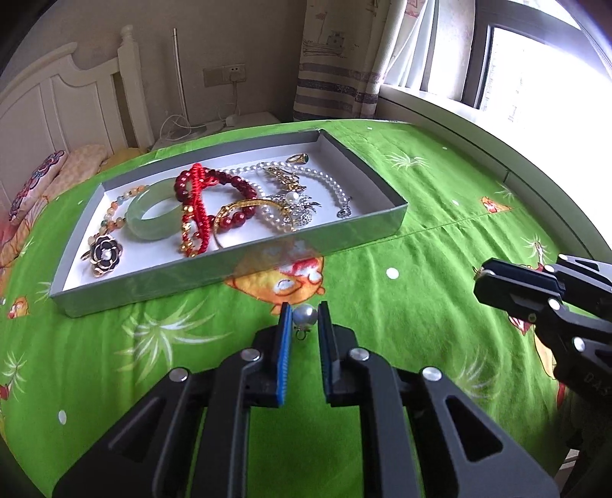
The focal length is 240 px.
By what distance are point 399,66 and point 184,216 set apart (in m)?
0.665

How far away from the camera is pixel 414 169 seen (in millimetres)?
275

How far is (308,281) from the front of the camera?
0.513 ft

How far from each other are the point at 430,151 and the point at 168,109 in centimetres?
97.3

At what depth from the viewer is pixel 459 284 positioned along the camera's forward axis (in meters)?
0.154

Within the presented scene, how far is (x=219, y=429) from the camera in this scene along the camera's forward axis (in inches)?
1.79

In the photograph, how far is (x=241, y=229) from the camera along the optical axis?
7.30 inches

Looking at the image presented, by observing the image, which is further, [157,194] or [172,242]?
[157,194]

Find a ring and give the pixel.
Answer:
(298, 157)

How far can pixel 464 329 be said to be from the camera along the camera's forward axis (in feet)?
0.427

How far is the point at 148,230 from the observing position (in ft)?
0.537

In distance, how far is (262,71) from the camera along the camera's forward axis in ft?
2.543

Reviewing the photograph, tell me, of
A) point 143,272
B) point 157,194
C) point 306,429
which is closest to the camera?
point 306,429

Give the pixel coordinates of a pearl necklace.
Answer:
(331, 184)

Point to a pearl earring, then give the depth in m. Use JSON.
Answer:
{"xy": [304, 316], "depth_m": 0.122}

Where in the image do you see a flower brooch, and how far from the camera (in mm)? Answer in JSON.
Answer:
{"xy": [105, 253], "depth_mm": 138}

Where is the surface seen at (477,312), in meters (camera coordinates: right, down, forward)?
(0.130, 0.045, 0.138)

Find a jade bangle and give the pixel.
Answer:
(153, 223)

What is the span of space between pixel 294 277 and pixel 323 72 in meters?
0.735

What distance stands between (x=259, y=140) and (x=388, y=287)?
0.706ft

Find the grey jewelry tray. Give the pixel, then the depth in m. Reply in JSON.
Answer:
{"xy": [229, 266], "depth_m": 0.143}

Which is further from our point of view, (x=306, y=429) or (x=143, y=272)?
(x=143, y=272)

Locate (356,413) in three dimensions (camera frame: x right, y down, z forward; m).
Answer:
(0.027, 0.085, 0.100)
